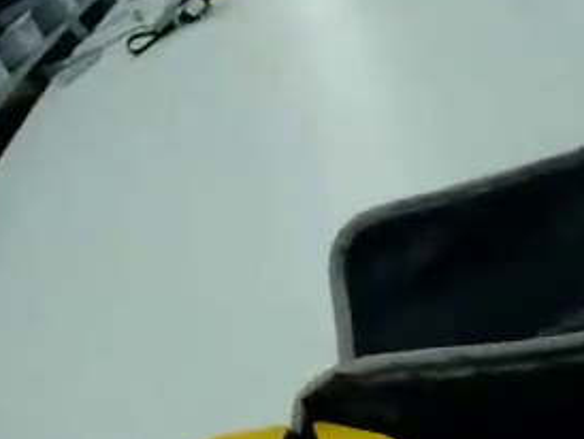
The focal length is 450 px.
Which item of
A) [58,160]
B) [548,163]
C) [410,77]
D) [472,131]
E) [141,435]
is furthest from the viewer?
[58,160]

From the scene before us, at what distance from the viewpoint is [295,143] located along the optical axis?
359 millimetres

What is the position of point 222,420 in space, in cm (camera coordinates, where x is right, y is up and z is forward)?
(-3.8, -11.0, 22.9)

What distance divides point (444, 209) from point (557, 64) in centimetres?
18.0

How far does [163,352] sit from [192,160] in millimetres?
197

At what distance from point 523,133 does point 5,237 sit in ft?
2.039

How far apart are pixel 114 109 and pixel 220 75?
21.0 cm

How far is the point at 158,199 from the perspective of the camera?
402 millimetres

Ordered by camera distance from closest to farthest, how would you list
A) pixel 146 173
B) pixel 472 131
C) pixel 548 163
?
pixel 548 163
pixel 472 131
pixel 146 173

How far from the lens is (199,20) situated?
2.406 feet

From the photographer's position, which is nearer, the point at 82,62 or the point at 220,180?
the point at 220,180

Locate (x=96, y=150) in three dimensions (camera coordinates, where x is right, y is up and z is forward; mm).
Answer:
(-258, 92, 557)

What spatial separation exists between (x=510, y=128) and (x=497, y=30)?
0.133 m

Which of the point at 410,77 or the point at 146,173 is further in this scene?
the point at 146,173

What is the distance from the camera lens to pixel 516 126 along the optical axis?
26.7cm

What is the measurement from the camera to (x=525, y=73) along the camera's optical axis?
0.960 feet

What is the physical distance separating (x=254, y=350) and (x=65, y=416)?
0.164m

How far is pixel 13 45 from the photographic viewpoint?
2409mm

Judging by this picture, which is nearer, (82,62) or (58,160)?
(58,160)

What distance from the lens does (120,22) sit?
3.636 feet

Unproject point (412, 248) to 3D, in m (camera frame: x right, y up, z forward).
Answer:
(0.059, -0.014, 0.215)

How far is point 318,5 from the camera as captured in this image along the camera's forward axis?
21.00 inches

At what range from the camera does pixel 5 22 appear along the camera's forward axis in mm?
2894
